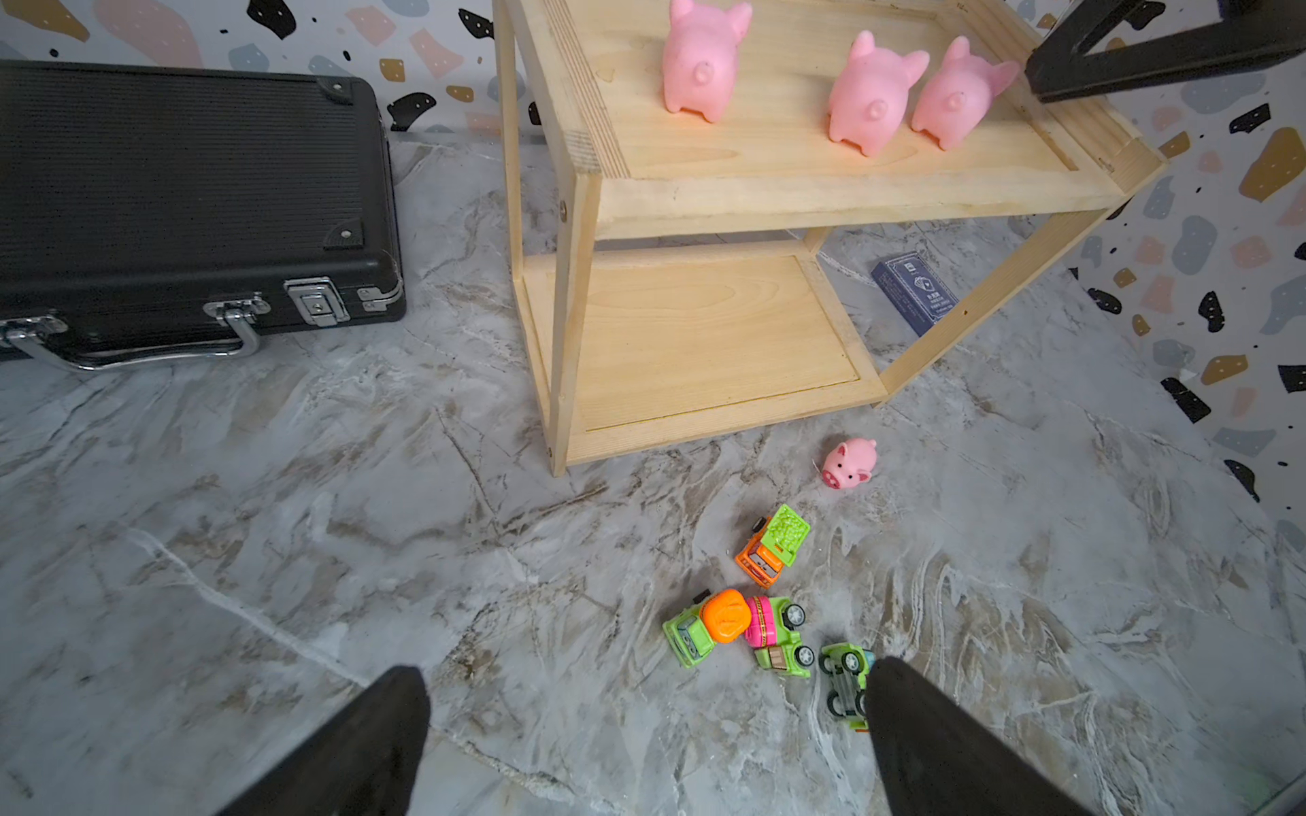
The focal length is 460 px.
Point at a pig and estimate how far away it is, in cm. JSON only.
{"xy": [700, 55], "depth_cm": 17.2}
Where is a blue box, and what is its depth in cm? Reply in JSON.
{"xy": [918, 293], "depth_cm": 48.2}
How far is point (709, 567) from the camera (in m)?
0.330
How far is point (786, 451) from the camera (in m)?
0.386
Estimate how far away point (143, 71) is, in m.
0.339
